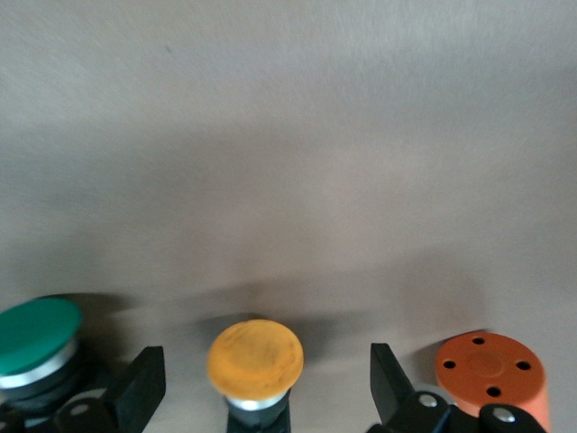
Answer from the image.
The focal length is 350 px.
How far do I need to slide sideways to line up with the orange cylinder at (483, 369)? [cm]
My estimate is 9.9 cm right.
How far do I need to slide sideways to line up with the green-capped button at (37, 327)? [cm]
My estimate is 9.0 cm left.
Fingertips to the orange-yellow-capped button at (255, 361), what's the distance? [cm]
approx 2.7 cm
